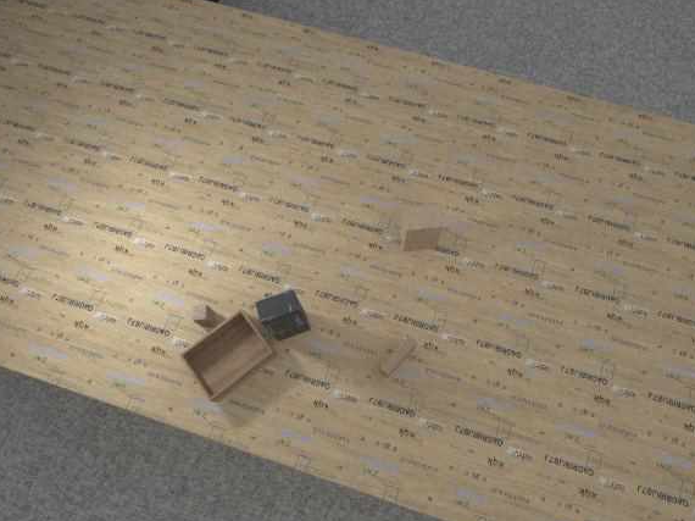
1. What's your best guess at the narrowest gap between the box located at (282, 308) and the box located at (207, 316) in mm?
111
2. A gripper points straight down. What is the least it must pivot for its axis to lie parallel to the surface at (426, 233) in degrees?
2
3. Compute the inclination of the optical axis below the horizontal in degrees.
70
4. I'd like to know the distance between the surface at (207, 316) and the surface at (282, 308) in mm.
192
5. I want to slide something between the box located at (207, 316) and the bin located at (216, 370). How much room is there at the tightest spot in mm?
20
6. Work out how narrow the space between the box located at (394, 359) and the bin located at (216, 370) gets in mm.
192
